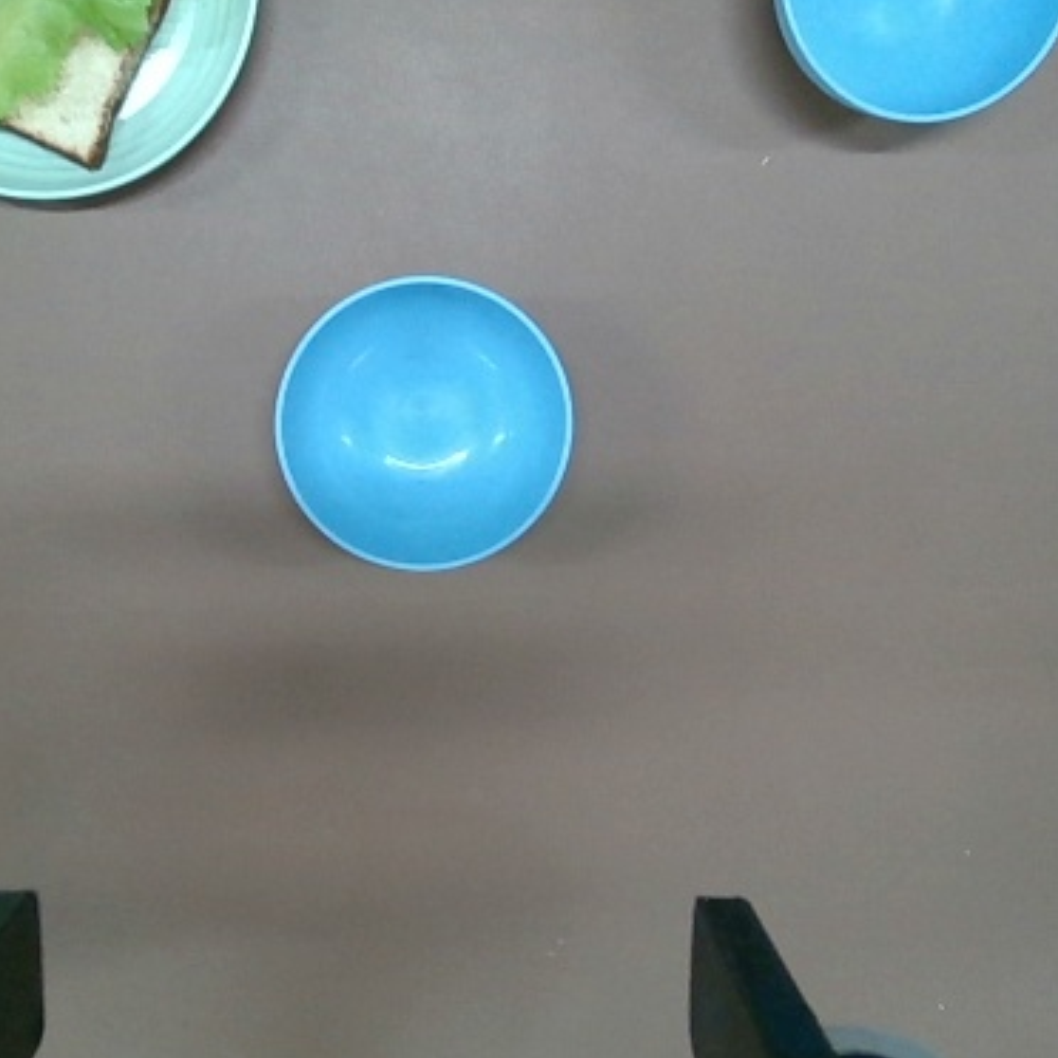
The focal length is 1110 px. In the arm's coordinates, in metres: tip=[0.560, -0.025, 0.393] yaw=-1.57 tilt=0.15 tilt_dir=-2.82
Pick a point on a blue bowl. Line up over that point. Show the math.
Blue bowl: pixel (422, 413)
Spot straight below the gripper: (382, 455)
Error right in the image ~ 0.020 m
Error up in the image ~ 0.020 m
Image right, in the arm's axes = (cos(yaw), sin(yaw)) = (cos(-1.57), sin(-1.57)) = (0.001, -1.000)
Image up, in the arm's axes = (-sin(yaw), cos(yaw)) = (1.000, 0.001)
Move = error right * image right + error up * image up = 0.020 * (0.001, -1.000) + 0.020 * (1.000, 0.001) = (0.020, -0.020) m
Goal = tip + move = (0.560, -0.025) + (0.020, -0.020) = (0.580, -0.045) m
Length of the move = sqrt(0.020**2 + (-0.020)**2) = 0.028 m
Lined up already (within 0.02 m)? 0.028 >= 0.02, so no
